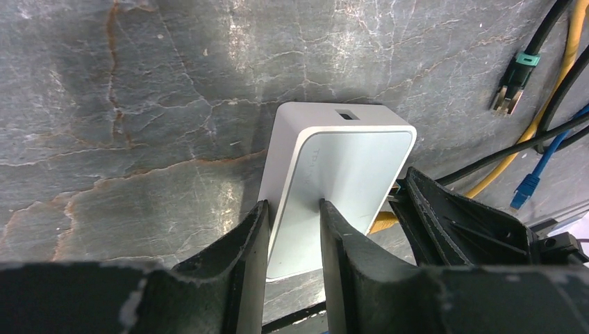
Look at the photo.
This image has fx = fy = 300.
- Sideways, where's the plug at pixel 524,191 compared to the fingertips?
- Right 0.214 metres
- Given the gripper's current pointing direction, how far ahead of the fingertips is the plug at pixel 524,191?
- 0.080 metres
